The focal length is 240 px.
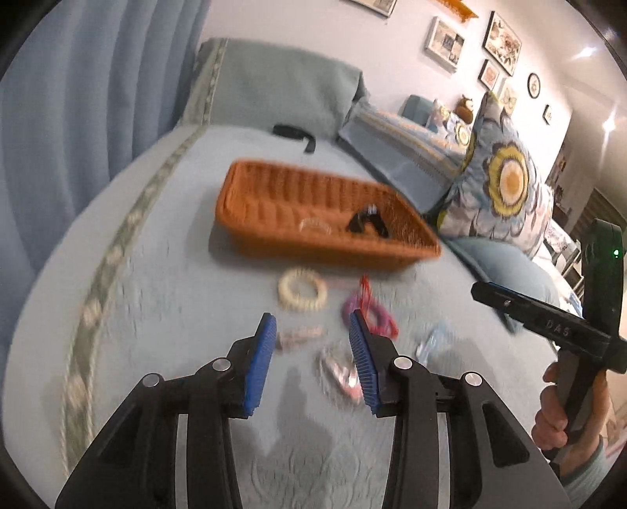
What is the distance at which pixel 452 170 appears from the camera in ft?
1.734

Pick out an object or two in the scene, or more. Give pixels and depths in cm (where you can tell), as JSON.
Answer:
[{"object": "small clip", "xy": [299, 334], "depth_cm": 22.0}, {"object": "orange wicker basket", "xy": [274, 231], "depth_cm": 22.7}, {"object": "clear bead bracelet", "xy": [314, 224]}, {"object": "black watch", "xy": [366, 224]}, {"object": "cream bracelet", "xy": [301, 294]}, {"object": "flowered pillow", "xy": [505, 183], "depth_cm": 40.0}]

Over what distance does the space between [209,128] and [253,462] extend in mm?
1022

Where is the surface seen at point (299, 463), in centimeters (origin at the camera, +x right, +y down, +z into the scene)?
(-0.9, 14.9, 12.9)

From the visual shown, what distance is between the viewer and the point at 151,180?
0.365 m

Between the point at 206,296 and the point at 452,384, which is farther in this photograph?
the point at 206,296

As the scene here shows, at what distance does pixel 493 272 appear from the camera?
409mm

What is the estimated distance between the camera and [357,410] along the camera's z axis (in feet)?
0.567

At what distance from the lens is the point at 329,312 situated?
9.84 inches

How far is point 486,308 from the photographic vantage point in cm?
36.2

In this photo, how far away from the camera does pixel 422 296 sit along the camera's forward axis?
0.315 meters

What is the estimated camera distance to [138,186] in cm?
34.7

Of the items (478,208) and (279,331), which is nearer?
(279,331)

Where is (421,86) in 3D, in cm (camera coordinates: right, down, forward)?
(69.4, -110.5, 113.3)

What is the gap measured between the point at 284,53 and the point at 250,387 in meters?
1.242

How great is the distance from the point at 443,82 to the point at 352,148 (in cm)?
102.2

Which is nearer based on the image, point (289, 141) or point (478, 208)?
point (478, 208)

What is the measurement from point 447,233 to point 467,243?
55mm
